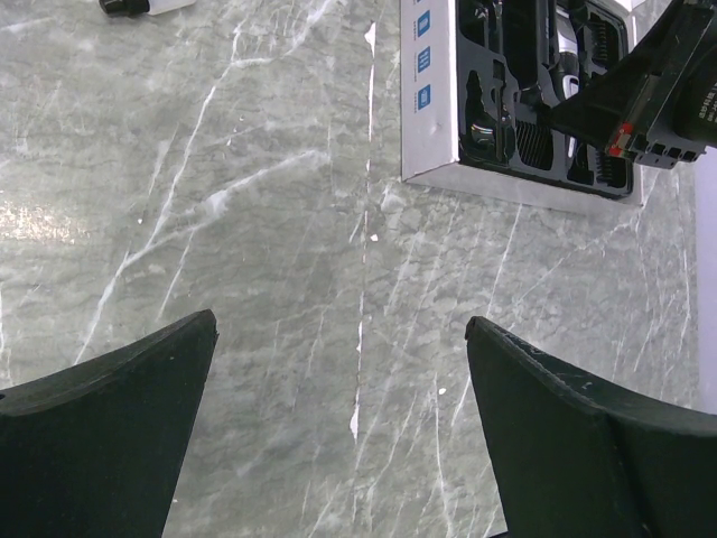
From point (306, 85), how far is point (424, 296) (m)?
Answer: 0.19 meters
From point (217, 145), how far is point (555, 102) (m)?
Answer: 0.30 meters
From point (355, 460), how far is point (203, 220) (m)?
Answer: 0.20 meters
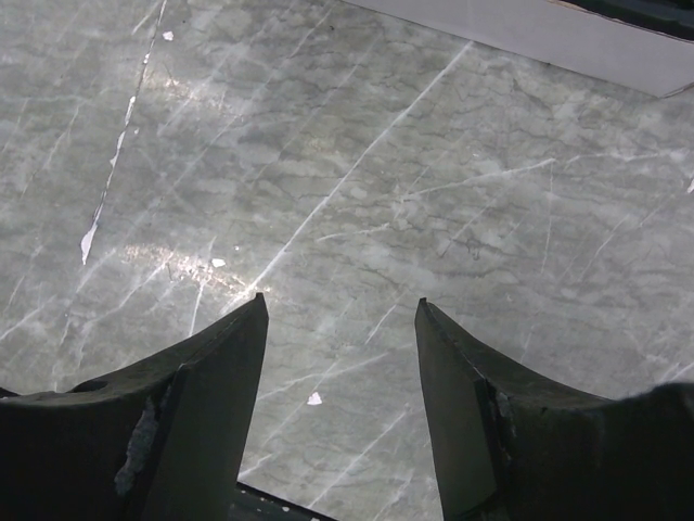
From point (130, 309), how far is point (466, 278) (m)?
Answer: 0.22 meters
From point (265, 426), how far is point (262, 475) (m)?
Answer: 0.03 meters
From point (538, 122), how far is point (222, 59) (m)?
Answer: 0.19 meters
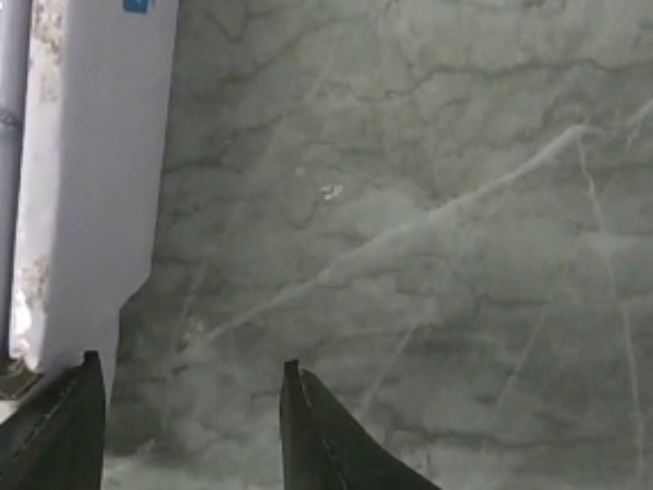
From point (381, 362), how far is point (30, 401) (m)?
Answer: 0.08 meters
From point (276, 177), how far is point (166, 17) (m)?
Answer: 0.04 meters
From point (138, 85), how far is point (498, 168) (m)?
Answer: 0.07 meters
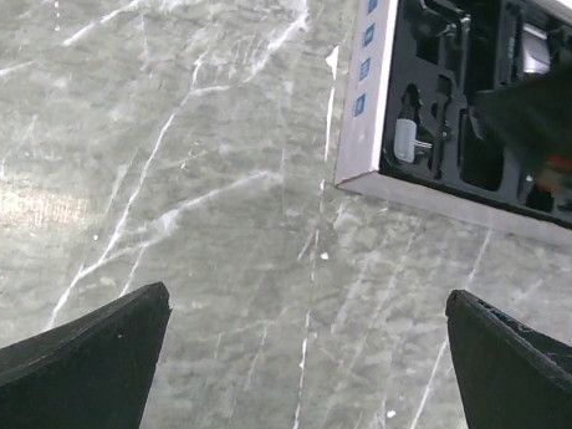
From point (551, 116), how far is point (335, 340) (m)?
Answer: 0.22 meters
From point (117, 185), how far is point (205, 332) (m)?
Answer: 0.12 meters
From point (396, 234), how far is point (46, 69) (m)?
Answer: 0.28 meters
